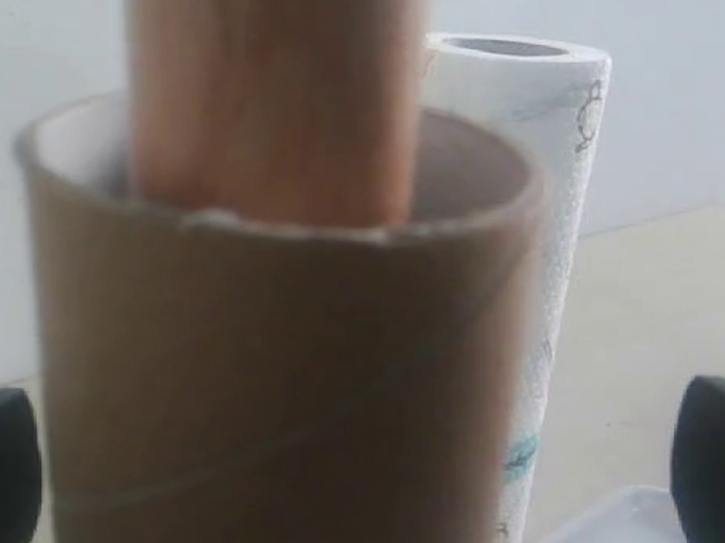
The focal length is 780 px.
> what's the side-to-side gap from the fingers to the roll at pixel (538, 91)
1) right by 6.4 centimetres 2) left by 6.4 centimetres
1
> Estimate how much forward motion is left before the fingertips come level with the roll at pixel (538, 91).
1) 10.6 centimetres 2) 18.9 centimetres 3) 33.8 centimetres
2
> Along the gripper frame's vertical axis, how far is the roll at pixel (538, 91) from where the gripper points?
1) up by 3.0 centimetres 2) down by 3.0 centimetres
1
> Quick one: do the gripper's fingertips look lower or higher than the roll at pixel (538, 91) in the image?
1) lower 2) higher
1
